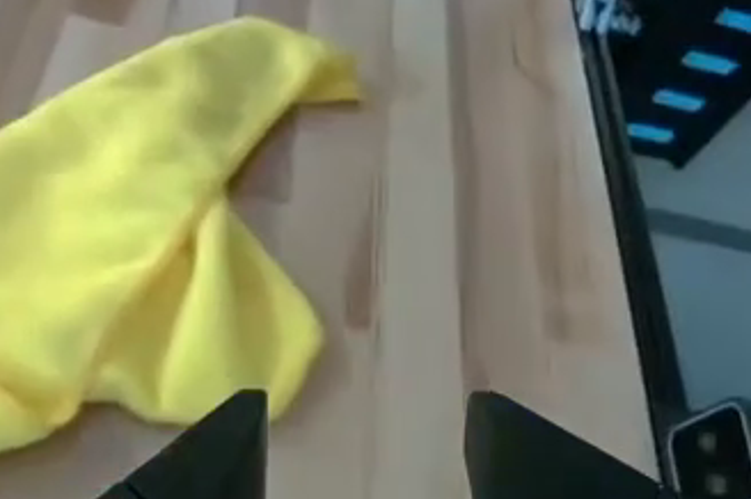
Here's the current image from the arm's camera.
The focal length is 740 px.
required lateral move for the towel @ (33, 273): Left.
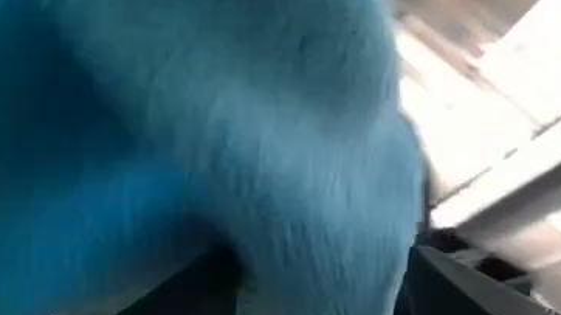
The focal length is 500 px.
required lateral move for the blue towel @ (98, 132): Left.
